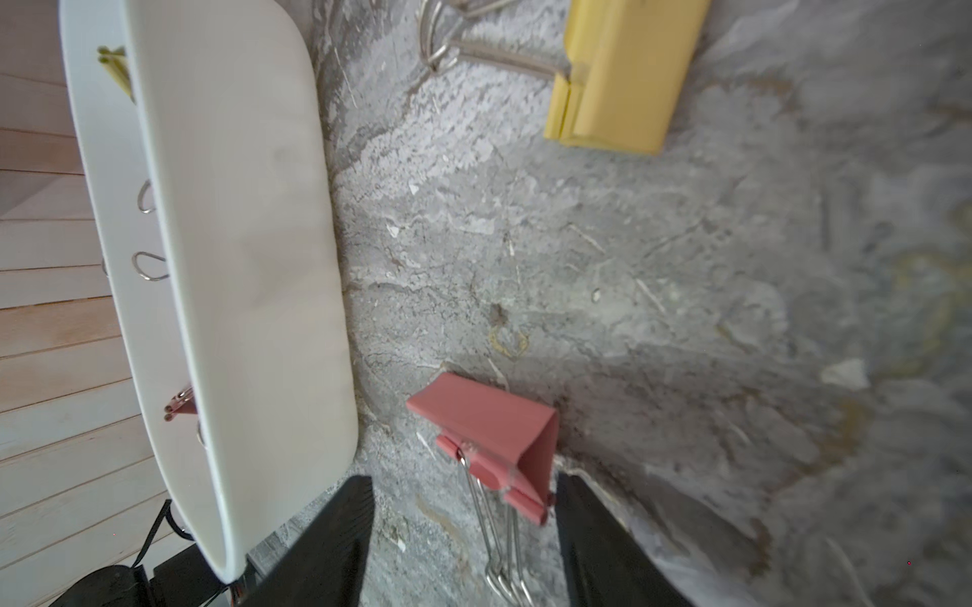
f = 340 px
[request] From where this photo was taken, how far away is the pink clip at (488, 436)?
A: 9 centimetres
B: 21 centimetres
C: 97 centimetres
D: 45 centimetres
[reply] A
